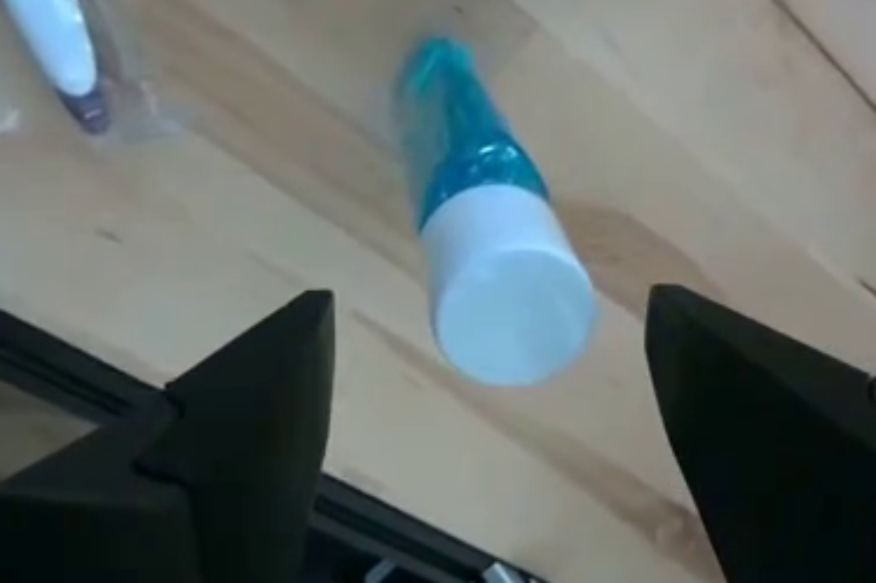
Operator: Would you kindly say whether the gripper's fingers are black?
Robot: Yes, the gripper's fingers are black.
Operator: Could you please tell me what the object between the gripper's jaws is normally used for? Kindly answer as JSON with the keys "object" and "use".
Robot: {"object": "bottle", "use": "holding and storing liquid"}
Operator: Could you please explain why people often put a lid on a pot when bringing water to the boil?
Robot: A lid keeps heat and steam in, so the water boils sooner.
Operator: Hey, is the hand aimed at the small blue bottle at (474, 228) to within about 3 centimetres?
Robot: Yes
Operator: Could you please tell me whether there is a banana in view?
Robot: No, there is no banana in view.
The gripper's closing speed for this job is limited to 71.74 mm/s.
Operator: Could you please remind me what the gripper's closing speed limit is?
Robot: The gripper's closing speed is limited to 71.74 mm/s.
